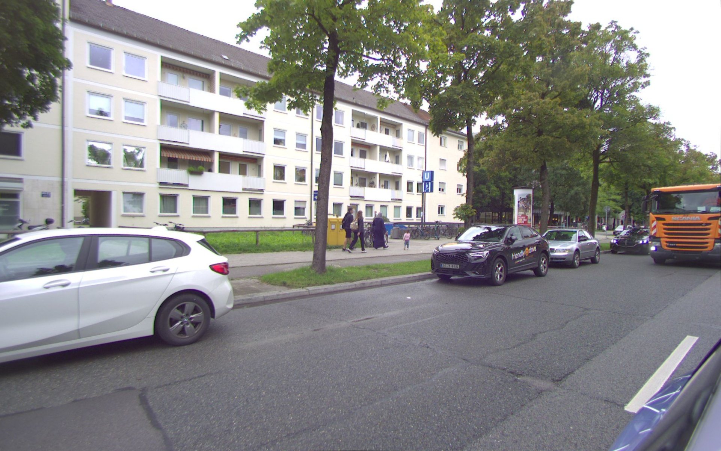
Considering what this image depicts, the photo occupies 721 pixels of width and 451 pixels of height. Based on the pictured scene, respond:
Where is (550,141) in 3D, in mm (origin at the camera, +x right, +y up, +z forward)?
(9104, 3577, 17396)

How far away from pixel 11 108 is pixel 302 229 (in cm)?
1059

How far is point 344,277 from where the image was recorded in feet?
30.3

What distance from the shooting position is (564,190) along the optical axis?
62678mm

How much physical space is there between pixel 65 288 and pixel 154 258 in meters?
0.90

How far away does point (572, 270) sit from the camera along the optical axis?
471 inches

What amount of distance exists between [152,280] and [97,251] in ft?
2.13

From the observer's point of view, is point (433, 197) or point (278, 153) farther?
point (433, 197)

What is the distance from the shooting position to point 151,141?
25375 mm

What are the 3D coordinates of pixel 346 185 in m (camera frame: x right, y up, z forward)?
(-0.93, 3.44, 37.17)

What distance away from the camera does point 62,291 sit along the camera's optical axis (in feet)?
12.7

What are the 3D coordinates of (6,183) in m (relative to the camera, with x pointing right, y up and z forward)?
(-18.70, 1.96, 19.97)

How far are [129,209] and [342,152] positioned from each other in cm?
1949

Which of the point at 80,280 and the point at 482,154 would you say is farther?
the point at 482,154

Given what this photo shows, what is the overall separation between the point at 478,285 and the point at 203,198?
24111 millimetres

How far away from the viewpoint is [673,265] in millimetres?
13880

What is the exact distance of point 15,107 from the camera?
1245cm

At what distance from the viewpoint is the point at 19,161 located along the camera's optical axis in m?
20.9

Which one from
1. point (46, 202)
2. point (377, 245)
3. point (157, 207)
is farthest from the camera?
point (157, 207)

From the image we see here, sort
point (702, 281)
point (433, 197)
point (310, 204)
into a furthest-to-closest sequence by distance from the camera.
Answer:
point (433, 197), point (310, 204), point (702, 281)

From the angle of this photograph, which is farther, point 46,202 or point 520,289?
point 46,202

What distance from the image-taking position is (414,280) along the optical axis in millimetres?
10324

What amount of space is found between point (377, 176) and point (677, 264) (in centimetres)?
2847
